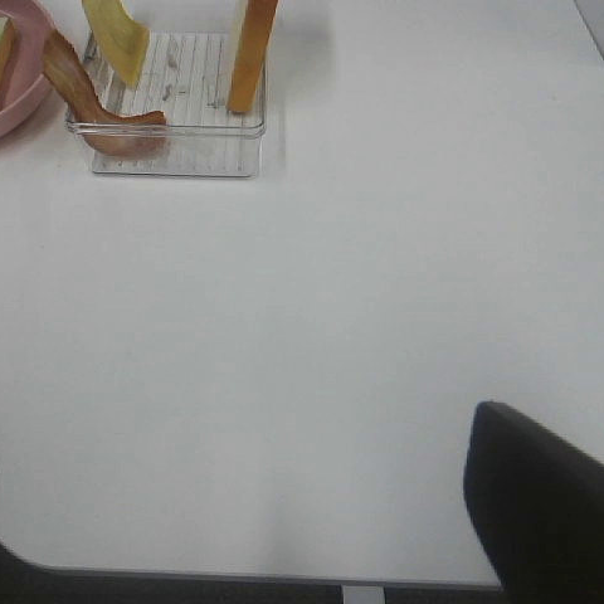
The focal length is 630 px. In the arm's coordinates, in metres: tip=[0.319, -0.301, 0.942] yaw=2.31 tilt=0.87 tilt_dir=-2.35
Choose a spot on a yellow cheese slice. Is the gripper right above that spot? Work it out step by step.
Yellow cheese slice: at (122, 38)
Where the gripper would land: (250, 556)
Offset right in the image ≈ -0.095 m
Offset up in the image ≈ 0.376 m
Image right, in the arm's axes = (cos(yaw), sin(yaw)) = (cos(2.31), sin(2.31)) = (-0.674, 0.739)
Image up, in the arm's axes = (-sin(yaw), cos(yaw)) = (-0.739, -0.674)
Move = offset right · image right + offset up · image up = -0.095 · (-0.674, 0.739) + 0.376 · (-0.739, -0.674) = (-0.214, -0.324) m
Target = tip + move = (0.319, -0.301) + (-0.214, -0.324) = (0.105, -0.625) m
Length of the move = √((-0.214)² + (-0.324)²) = 0.388 m
Lined up (within 0.02 m)? 0.388 ≥ 0.02, so no
